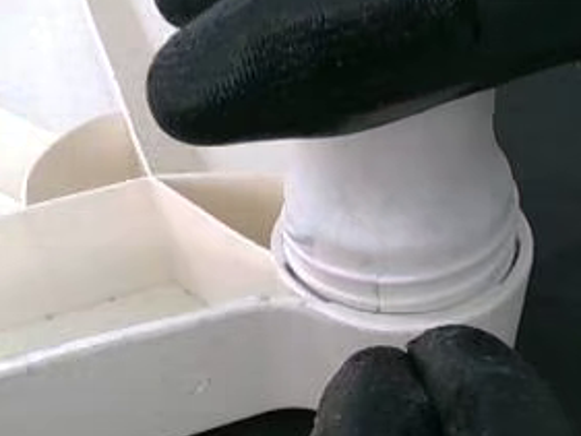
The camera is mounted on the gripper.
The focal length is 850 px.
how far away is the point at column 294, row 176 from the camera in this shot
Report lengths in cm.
15 centimetres
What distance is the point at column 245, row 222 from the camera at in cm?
19 centimetres
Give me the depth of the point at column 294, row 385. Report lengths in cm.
17 centimetres
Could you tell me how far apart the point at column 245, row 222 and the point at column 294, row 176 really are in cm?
4 centimetres
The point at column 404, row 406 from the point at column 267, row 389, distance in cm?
10 centimetres
